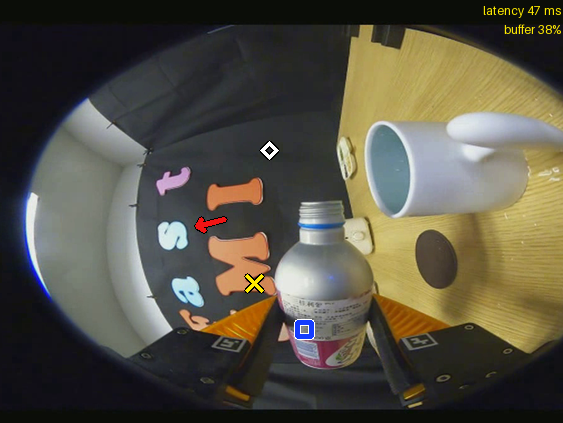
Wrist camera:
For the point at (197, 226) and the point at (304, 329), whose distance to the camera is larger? point at (197, 226)
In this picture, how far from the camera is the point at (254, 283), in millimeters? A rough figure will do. 758
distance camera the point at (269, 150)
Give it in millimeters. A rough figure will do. 751
